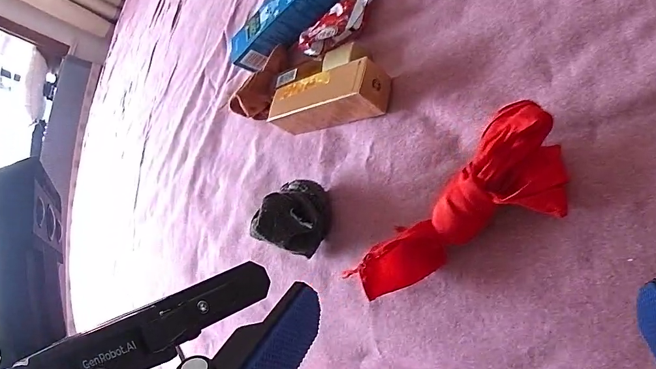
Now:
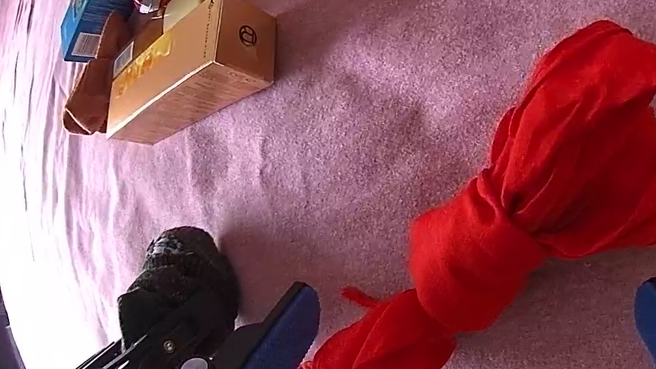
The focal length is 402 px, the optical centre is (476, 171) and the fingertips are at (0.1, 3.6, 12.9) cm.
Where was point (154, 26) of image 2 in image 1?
[313, 63]
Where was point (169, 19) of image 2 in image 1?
[327, 63]
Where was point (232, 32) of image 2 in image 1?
[368, 81]
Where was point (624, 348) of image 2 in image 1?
[537, 281]
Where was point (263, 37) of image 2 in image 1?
[384, 87]
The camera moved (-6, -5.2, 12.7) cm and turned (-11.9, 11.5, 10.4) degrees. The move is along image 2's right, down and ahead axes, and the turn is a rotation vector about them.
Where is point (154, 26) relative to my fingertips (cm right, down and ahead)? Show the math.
Same point in image 1: (313, 63)
Lens distortion: too large to triangulate
Depth by eye ≈ 15.8 cm
Right of the camera ≈ -17.9 cm
Down from the camera ≈ -8.1 cm
Offset = (right, down, depth) - fingertips = (-17.9, -8.1, 15.8) - (0.1, 3.6, 12.9) = (-18.0, -11.7, 2.9) cm
Between the fingers? no
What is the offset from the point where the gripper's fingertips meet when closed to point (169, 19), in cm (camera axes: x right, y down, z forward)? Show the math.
Same point in image 1: (327, 63)
Lens distortion: too large to triangulate
Depth by eye ≈ 15.2 cm
Right of the camera ≈ -16.0 cm
Down from the camera ≈ -7.9 cm
Offset = (right, down, depth) - fingertips = (-16.0, -7.9, 15.2) - (0.1, 3.6, 12.9) = (-16.1, -11.5, 2.3) cm
Between the fingers? no
